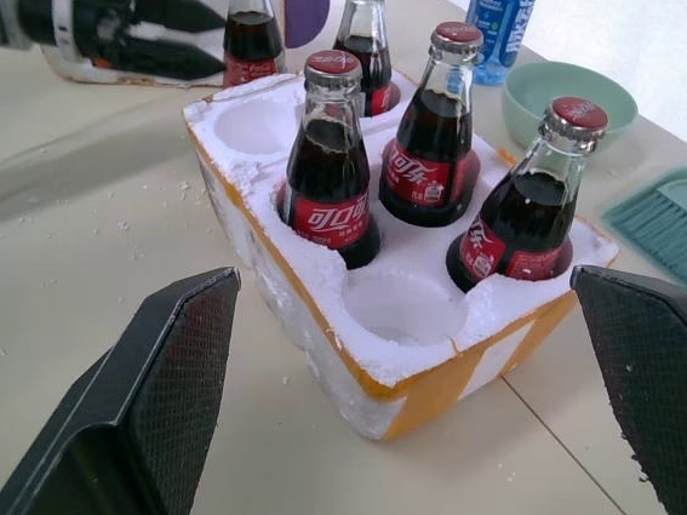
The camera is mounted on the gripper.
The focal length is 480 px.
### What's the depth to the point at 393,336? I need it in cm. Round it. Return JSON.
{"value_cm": 25}

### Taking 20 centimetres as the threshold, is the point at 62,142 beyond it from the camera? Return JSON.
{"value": true}

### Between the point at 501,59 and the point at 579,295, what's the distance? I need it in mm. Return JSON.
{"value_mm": 561}

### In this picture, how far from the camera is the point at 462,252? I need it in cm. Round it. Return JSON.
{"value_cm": 28}

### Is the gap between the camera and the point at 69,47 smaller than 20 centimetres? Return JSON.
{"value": false}

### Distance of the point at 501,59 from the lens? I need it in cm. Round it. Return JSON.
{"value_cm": 58}

